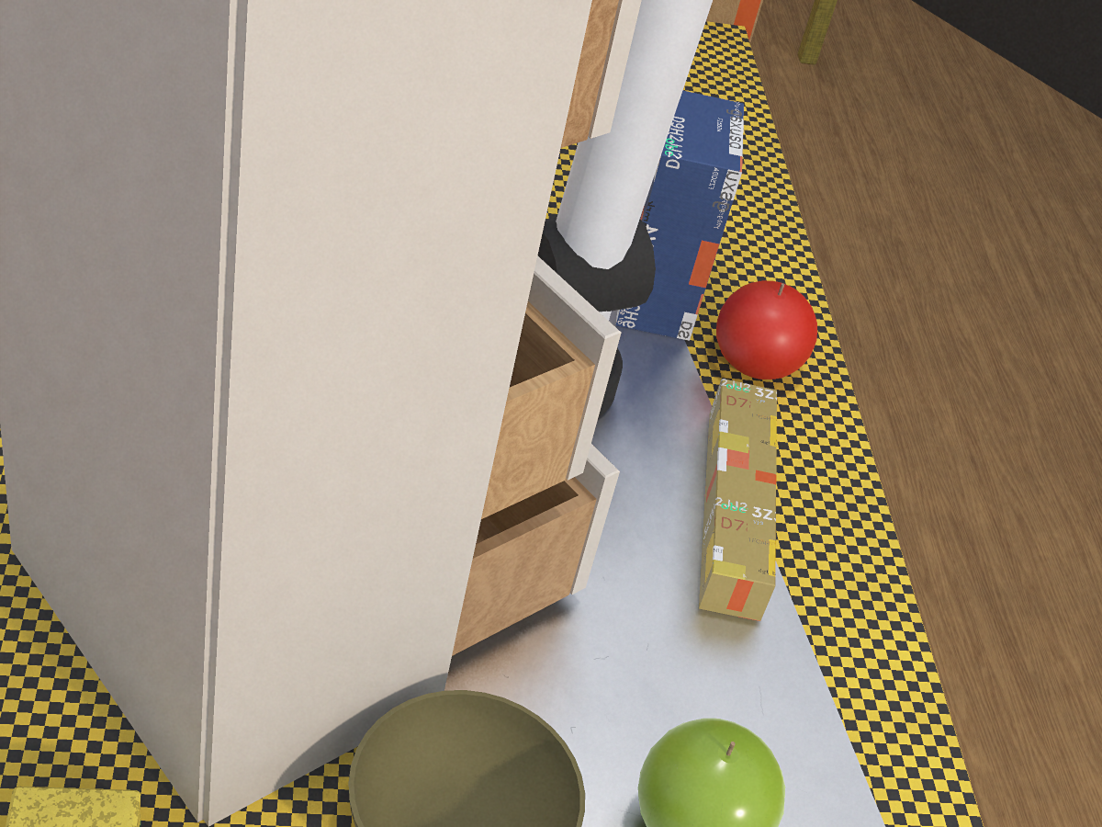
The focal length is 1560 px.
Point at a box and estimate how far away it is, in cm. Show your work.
Pixel: (689, 211)
Opposite edges: (648, 331), (721, 99)
Apparent size = √((721 − 648)² + (331 − 99)²) = 243 px
True size ≈ 19.0 cm
Depth = focal length × true size / apparent size = 1560 × 19.0 / 243 = 122.0 cm
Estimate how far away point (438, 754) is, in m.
0.916
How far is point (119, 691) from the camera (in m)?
0.901
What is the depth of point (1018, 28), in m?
3.425
